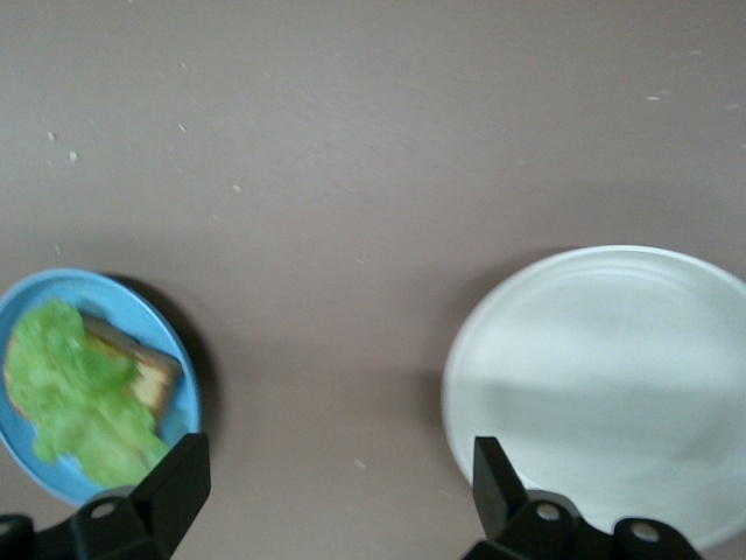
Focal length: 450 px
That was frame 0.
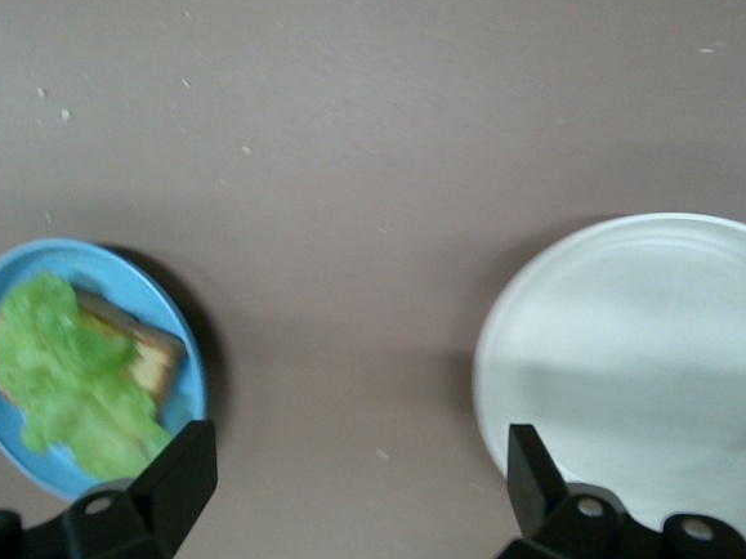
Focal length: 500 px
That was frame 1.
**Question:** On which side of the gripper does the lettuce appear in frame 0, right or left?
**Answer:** left

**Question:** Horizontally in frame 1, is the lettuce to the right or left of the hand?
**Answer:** left

